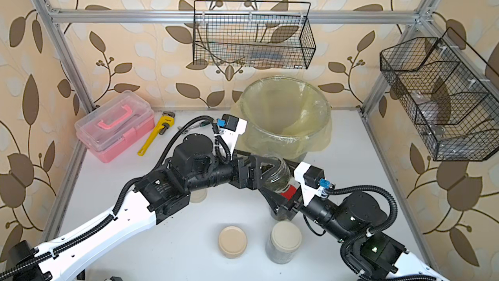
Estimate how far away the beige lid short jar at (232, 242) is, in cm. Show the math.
Real span ≈ 8.5 cm
Opposite edges: (217, 242), (247, 242)
Span in the image = 247 − 217 = 30 px
Focal length ≈ 290 px
Depth = focal length × real span ÷ span in the image = 290 × 8.5 ÷ 30 = 82.2 cm
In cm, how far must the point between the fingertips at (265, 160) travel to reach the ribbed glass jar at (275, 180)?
5.9
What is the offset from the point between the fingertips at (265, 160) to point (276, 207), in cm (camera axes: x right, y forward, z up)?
1.8, -3.1, -9.8
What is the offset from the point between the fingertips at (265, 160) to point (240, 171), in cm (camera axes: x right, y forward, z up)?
-6.6, -8.6, -1.4
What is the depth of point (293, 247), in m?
0.75
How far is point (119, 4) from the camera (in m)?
0.92
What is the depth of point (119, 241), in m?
0.47
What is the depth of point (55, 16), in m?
0.93
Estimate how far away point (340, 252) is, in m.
0.55
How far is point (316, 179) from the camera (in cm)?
52.0
